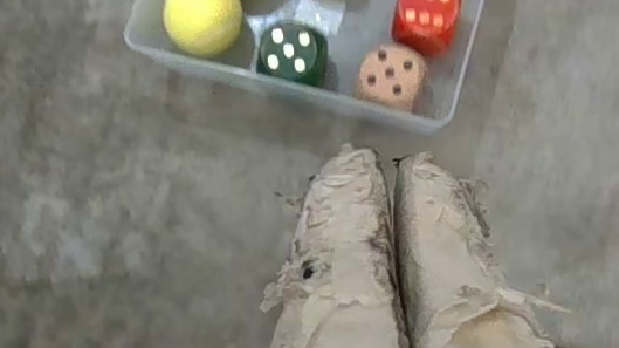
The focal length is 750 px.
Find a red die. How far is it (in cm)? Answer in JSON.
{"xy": [427, 12], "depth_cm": 59.4}
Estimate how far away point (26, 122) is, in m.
0.667
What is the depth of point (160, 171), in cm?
65.0
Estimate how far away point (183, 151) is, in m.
0.651
